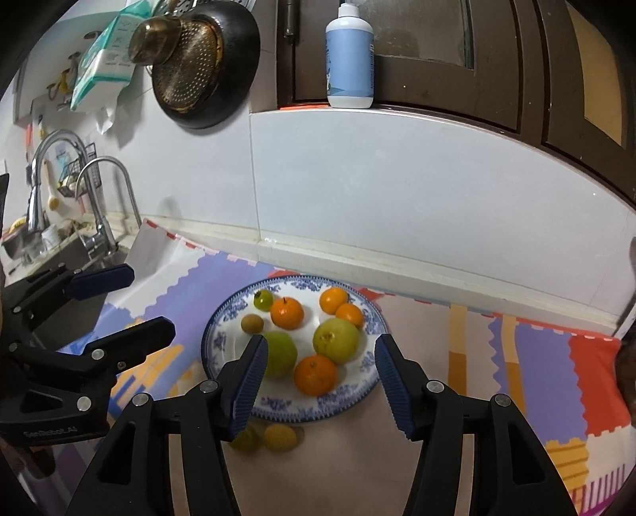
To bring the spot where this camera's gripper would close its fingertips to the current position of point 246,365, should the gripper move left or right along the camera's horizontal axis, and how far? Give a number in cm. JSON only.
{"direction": "left", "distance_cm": 3.1}

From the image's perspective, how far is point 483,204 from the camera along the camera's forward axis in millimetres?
242

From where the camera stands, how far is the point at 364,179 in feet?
0.94

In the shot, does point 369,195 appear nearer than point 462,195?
No

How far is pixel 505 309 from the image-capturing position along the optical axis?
0.28 metres

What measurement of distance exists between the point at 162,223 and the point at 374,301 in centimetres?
48.7

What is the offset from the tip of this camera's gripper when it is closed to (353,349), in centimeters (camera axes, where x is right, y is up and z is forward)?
(3.2, -4.2, 11.0)

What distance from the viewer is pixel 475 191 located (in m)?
0.24

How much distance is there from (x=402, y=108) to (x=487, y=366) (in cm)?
35.7

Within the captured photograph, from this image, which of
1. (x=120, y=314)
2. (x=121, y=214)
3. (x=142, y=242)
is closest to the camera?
(x=120, y=314)

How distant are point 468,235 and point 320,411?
0.27m

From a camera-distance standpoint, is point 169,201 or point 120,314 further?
point 169,201

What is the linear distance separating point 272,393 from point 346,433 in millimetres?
84

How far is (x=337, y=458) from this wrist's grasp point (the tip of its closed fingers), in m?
0.14

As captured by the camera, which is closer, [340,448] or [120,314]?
[340,448]

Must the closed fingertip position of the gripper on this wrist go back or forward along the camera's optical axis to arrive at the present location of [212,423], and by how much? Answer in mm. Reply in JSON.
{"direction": "back", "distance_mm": 70}

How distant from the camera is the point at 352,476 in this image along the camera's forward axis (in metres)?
0.16

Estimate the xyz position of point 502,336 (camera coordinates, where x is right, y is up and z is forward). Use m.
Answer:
(0.258, -0.090, 0.271)

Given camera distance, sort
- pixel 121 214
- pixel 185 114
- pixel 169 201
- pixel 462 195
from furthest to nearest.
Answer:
pixel 121 214, pixel 169 201, pixel 185 114, pixel 462 195

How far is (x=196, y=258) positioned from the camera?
42.5 cm

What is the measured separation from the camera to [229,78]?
0.23m

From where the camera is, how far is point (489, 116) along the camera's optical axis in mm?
223

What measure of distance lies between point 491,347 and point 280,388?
0.27 m

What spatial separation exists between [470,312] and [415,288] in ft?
0.30

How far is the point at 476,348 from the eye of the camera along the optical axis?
10.34 inches

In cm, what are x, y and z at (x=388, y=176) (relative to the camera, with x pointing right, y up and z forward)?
(8.1, 11.7, 27.1)

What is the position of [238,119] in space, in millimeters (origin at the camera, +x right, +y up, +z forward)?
(-121, 222, 289)
